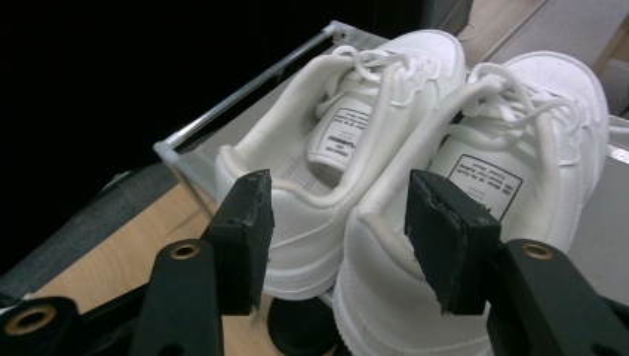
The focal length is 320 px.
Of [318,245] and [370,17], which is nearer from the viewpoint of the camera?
[318,245]

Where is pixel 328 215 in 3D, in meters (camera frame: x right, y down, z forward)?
(0.008, 0.020, 0.167)

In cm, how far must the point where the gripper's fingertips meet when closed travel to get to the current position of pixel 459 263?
4.9

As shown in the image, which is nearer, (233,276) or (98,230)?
(233,276)

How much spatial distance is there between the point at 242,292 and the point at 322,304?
0.306 metres

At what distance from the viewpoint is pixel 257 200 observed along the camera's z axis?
0.272ft

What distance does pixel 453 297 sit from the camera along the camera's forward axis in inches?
2.92

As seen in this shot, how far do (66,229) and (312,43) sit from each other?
1380mm

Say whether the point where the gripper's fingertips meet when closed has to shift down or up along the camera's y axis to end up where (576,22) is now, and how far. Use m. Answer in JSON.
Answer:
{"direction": "up", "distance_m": 0.762}

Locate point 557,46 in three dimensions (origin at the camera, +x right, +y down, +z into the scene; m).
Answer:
(1.129, -0.608, 1.485)

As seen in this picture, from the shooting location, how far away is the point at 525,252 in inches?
2.60

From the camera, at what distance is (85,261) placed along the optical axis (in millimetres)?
470

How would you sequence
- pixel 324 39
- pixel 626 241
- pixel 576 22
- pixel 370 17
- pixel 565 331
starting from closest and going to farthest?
pixel 565 331
pixel 626 241
pixel 324 39
pixel 370 17
pixel 576 22

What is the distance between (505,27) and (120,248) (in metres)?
1.926

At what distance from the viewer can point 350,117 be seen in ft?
0.732

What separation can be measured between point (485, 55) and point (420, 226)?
1.764m

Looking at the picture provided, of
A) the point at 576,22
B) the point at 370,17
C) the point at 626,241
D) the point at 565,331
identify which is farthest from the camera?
the point at 576,22

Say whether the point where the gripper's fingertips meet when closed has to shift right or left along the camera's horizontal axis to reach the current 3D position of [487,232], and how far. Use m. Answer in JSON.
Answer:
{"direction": "right", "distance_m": 0.029}

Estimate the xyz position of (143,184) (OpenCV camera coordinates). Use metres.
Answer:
(-0.731, 0.030, 1.377)

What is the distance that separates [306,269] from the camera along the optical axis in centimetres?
18.0

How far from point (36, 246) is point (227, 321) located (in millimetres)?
1226

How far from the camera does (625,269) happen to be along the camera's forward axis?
209mm

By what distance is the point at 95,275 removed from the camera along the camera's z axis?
455 mm

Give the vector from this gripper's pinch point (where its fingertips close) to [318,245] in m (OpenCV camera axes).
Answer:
(-0.006, 0.030, 0.061)

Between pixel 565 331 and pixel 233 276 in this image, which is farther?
pixel 233 276

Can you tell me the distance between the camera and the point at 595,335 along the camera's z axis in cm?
4.7

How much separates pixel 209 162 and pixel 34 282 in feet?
4.378
